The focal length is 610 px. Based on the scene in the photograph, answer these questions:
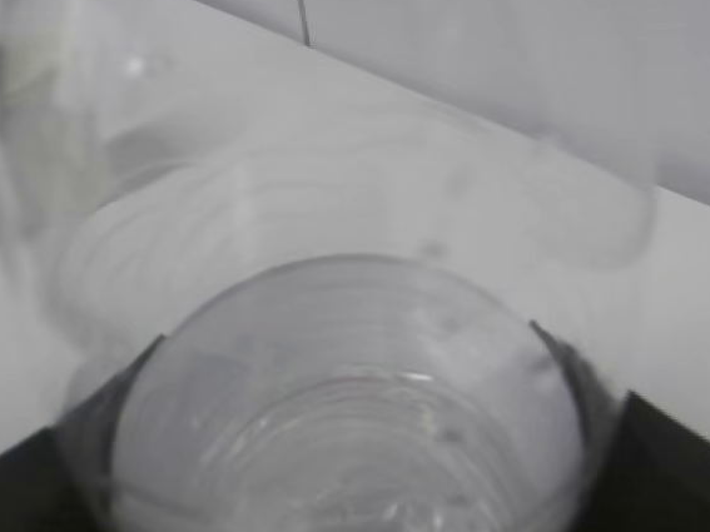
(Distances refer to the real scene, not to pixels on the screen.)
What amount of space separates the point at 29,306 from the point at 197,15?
1.154ft

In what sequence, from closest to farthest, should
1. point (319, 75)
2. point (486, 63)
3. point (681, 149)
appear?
point (681, 149) < point (486, 63) < point (319, 75)

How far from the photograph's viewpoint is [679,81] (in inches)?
11.41

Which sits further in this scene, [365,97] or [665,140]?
[365,97]

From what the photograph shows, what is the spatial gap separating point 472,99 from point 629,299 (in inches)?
7.28

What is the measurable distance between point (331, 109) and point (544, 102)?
142 millimetres

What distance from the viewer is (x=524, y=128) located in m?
0.377

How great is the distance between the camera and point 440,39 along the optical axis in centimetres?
38.4

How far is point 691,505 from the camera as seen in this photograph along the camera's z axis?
0.068 meters

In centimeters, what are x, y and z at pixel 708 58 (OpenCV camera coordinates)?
(15.9, -9.4, 27.4)

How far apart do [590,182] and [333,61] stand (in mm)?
220

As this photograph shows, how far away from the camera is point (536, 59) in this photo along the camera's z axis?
0.341m

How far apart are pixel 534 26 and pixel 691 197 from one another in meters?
0.123

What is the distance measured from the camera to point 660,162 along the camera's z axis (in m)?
0.322

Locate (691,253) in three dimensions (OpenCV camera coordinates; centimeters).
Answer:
(15.1, -0.6, 27.6)

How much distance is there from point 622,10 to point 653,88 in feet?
0.134

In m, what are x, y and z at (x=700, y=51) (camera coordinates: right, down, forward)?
(0.156, -0.097, 0.274)

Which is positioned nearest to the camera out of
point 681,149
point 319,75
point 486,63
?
point 681,149

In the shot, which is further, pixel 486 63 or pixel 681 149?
pixel 486 63

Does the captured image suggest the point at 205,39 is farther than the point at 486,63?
Yes

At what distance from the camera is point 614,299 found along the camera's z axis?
265mm

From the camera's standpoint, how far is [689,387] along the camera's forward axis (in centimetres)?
22.7

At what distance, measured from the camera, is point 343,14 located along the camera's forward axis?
43.8 cm
